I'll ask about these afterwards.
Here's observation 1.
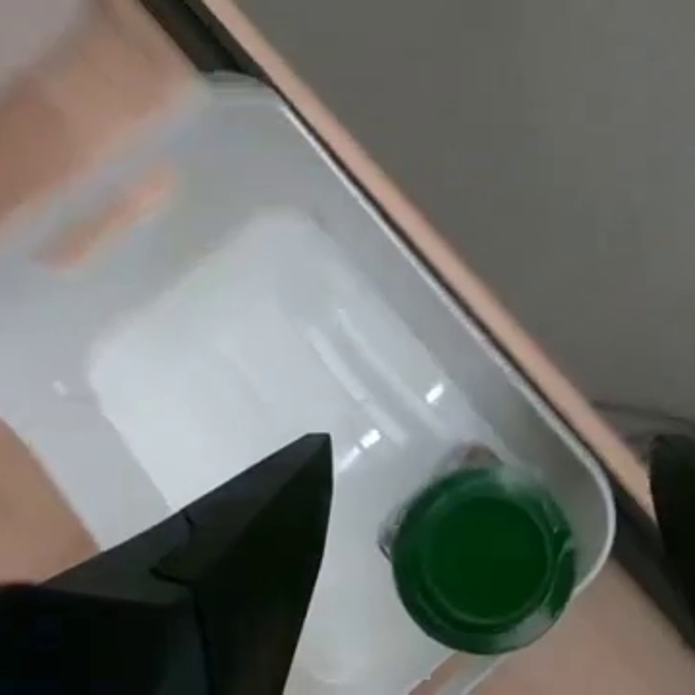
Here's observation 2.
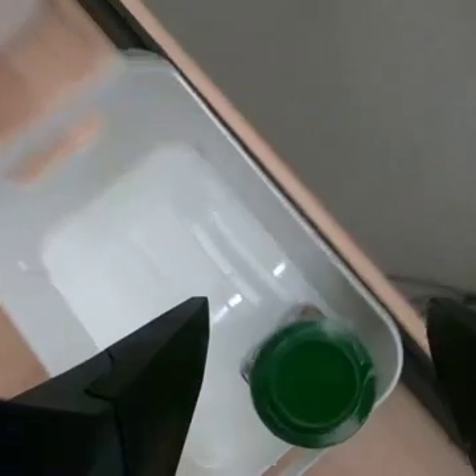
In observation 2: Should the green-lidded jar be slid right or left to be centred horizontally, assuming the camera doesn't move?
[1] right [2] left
[2]
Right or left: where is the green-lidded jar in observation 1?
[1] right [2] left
[1]
